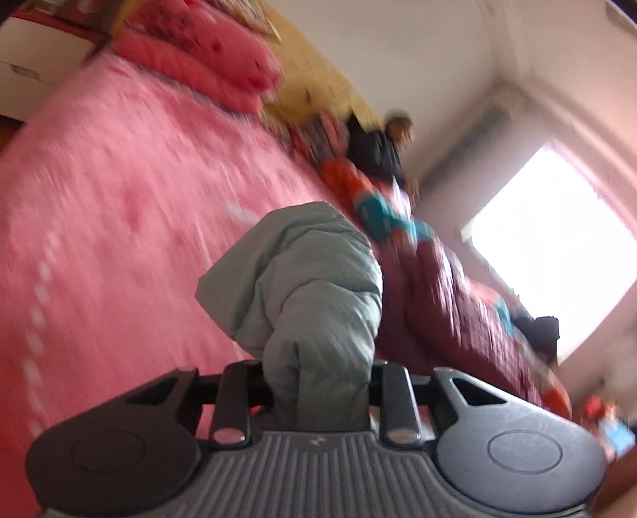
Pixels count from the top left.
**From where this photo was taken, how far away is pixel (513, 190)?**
Around 211 centimetres.

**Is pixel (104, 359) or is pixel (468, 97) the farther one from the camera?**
Pixel (468, 97).

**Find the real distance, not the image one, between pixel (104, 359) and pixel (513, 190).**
Around 283 centimetres.

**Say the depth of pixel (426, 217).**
Around 256 centimetres.

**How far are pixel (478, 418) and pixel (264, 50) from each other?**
Around 114 centimetres.

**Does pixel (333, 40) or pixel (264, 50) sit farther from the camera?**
Pixel (333, 40).

